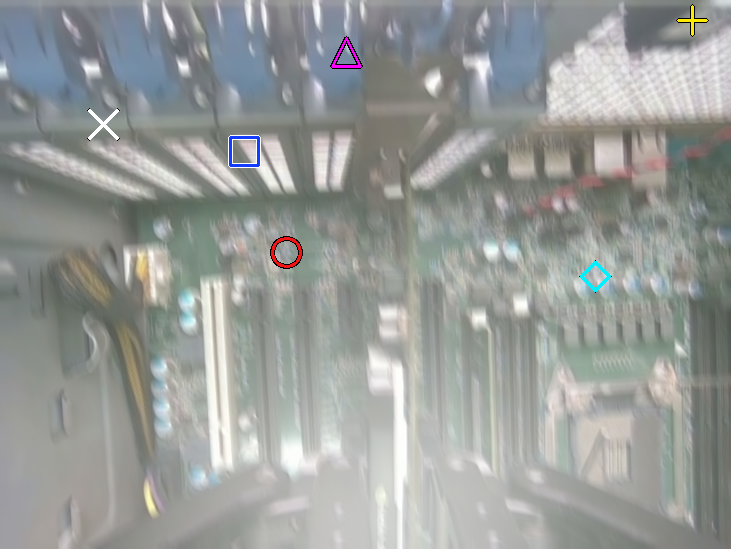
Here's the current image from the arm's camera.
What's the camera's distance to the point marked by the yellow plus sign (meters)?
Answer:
~0.086m.
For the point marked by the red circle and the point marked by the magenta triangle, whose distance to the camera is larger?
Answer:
The point marked by the red circle.
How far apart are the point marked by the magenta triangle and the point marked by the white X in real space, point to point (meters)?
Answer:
~0.061m.
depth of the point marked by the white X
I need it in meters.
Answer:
~0.106m.
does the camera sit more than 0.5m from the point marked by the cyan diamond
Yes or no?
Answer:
No.
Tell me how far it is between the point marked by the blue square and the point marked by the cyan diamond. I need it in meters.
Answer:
~0.188m.
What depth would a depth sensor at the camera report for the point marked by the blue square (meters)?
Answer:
~0.135m.
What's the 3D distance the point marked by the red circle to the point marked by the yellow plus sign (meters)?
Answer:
~0.171m.
